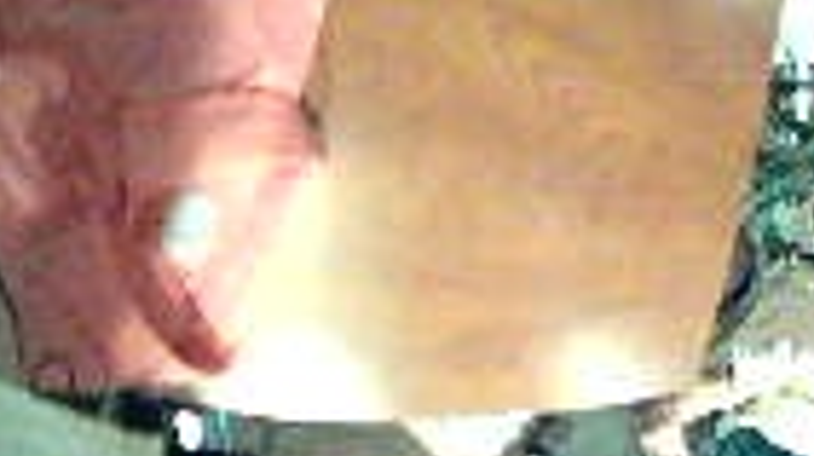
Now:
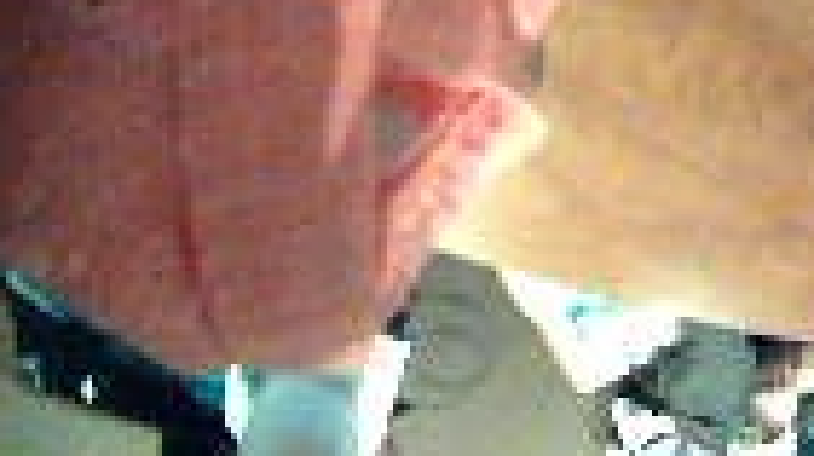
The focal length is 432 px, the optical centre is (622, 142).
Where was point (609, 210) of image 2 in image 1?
[391, 346]
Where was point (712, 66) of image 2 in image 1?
[467, 182]
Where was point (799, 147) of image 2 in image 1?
[585, 232]
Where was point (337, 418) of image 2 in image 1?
out of view
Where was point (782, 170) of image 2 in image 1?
[570, 257]
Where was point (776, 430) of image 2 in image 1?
out of view
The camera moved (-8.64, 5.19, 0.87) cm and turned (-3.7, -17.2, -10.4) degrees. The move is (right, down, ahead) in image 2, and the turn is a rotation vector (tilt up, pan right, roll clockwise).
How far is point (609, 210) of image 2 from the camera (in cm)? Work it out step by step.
In image 1: (391, 346)
Lens distortion: too large to triangulate
Depth ≈ 30.0 cm
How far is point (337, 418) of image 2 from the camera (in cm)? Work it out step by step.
In image 1: out of view, so can't triangulate
Depth ≈ 24.9 cm
